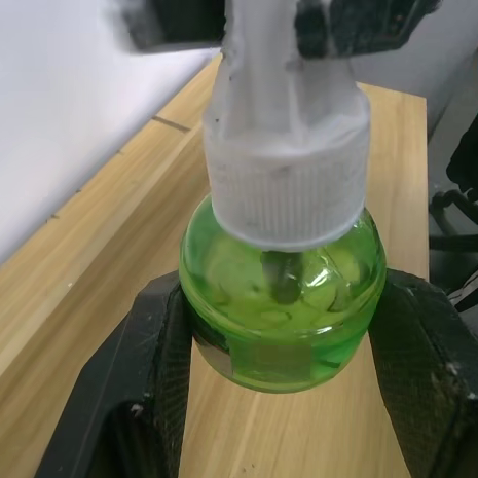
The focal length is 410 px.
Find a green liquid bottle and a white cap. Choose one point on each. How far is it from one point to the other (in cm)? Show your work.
Green liquid bottle: pixel (255, 308), depth ≈ 7.0 cm
White cap: pixel (302, 192), depth ≈ 5.8 cm
Difference across the image ≈ 1.9 cm
Depth difference = 7.0 − 5.8 = 1.2 cm
Distance = √(difference across the image² + depth difference²) = √(1.9² + 1.2²) = 2.2 cm
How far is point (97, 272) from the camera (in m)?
0.274
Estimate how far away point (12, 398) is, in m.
0.212
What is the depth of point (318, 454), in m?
0.206
